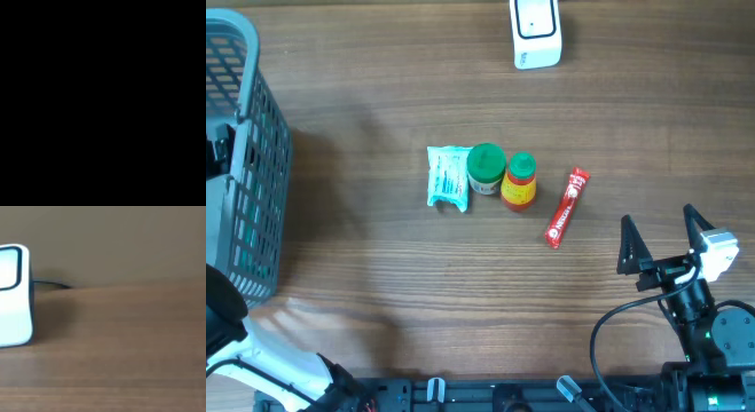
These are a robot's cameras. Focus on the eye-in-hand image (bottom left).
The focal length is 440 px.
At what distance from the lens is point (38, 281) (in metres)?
0.64

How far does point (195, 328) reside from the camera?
0.51 m

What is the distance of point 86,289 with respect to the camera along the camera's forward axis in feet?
2.07

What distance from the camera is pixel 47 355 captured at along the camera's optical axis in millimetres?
486

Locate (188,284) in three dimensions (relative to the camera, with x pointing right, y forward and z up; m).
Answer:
(0.108, 0.612, 0.032)

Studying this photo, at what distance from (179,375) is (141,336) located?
8.2 centimetres

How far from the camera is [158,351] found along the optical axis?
0.48 metres

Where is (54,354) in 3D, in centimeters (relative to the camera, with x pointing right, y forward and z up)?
(-5.5, 48.8, -4.9)

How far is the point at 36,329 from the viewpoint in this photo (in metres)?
0.54

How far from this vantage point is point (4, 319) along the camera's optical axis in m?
0.49

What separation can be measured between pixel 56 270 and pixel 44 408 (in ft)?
0.89

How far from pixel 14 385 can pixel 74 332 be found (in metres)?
0.11

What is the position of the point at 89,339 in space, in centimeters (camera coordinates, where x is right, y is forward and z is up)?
(-1.8, 51.2, -3.4)

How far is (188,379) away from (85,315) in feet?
0.57

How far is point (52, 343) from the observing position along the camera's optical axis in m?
0.51

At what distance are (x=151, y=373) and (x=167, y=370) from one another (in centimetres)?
1.5

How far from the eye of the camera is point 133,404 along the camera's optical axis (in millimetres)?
403

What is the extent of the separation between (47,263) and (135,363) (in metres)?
0.23
